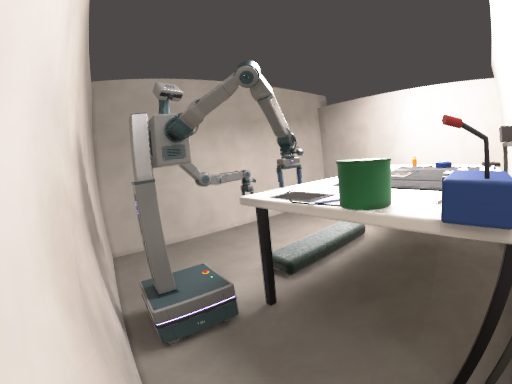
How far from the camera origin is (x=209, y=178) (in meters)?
1.634

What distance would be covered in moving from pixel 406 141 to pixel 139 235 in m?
4.101

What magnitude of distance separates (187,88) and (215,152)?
0.995 metres

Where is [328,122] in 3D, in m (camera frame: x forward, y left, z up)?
(4.353, -1.424, 1.365)

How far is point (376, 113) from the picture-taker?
137.45 inches

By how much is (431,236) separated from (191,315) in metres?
2.439

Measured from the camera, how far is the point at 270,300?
1.432 m

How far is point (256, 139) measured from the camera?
11.995 ft

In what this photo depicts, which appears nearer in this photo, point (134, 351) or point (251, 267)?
point (134, 351)

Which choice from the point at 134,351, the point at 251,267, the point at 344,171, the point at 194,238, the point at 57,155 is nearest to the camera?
the point at 57,155

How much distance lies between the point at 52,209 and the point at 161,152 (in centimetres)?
76.1

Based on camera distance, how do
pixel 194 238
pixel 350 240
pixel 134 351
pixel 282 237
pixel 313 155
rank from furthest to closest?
pixel 313 155 > pixel 194 238 > pixel 282 237 > pixel 350 240 > pixel 134 351

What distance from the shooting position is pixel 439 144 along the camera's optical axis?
2.713m

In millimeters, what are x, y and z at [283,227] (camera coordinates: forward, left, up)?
(3208, -378, -488)

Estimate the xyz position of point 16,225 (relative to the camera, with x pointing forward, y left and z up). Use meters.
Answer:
(0.191, 0.311, -0.044)

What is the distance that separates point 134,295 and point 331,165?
4.035m

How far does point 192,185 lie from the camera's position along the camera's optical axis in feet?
10.112

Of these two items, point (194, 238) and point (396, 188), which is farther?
point (194, 238)

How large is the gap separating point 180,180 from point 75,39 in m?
2.382

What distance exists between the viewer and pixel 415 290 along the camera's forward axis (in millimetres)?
1264

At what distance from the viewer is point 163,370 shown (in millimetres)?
883

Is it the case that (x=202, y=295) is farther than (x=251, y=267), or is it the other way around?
(x=251, y=267)

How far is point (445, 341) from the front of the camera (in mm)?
749
